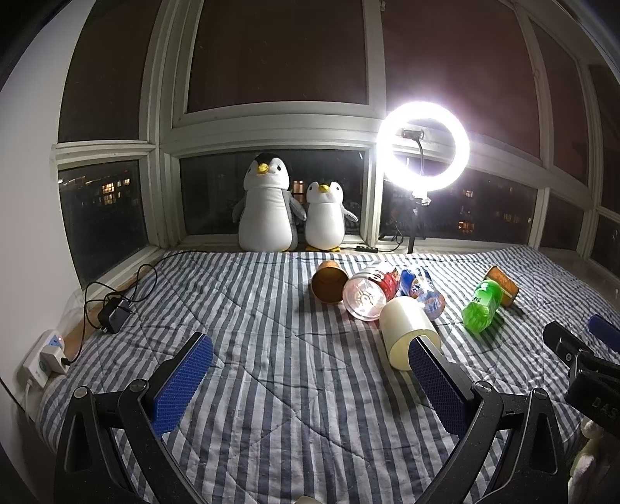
In this image, is pixel 403,75 over 100 cm away from the camera? Reply YES or NO. -> NO
How far is pixel 403,75 away from pixel 307,299? A rough figure will do. Tell me briefly. -> The estimated distance from pixel 307,299 to pixel 403,75 is 77 cm.
Let me know how far beyond pixel 307,299 pixel 237,151 sits along the viewing direction. A rough figure will do. Tell me briefly. -> Depth-wise, pixel 237,151 exceeds pixel 307,299 by 23 cm.
Can you measure pixel 237,151 to pixel 391,413? A rough figure will do. Tell me briefly. -> The direct distance between pixel 237,151 and pixel 391,413 works out to 79 cm.
